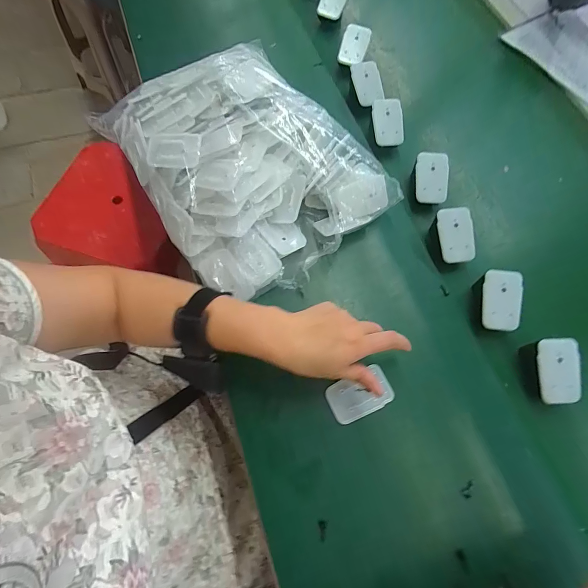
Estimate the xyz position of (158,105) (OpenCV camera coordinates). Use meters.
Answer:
(-0.170, -0.236, 0.406)

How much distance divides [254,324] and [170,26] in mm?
870

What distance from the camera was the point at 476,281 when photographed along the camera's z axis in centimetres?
41.1

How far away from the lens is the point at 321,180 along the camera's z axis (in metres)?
0.409

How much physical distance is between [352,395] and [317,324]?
102 mm

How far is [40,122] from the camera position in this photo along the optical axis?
1203 millimetres

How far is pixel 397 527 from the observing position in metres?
0.327

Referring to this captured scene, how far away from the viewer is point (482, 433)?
351mm

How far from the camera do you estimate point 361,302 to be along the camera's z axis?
0.399 meters

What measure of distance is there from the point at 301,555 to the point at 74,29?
1569 mm

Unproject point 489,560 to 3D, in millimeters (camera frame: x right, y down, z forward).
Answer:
(190, 259, 314)

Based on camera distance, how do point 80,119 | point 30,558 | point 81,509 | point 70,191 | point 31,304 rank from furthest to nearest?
point 80,119 → point 70,191 → point 31,304 → point 81,509 → point 30,558

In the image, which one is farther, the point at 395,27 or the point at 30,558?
the point at 395,27

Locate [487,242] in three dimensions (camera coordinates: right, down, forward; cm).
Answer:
(26.9, -7.2, 44.9)

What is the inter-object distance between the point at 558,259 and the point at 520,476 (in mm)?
506

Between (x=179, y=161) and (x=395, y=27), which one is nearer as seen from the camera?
(x=179, y=161)

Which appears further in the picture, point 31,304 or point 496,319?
point 496,319

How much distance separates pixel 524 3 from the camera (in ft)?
2.267

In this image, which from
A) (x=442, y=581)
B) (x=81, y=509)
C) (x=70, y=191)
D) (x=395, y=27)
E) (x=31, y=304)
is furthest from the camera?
(x=395, y=27)

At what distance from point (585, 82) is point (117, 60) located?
1397mm

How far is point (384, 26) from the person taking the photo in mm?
1015

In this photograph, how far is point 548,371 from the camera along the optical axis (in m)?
0.350

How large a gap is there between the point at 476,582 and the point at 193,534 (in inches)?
11.45
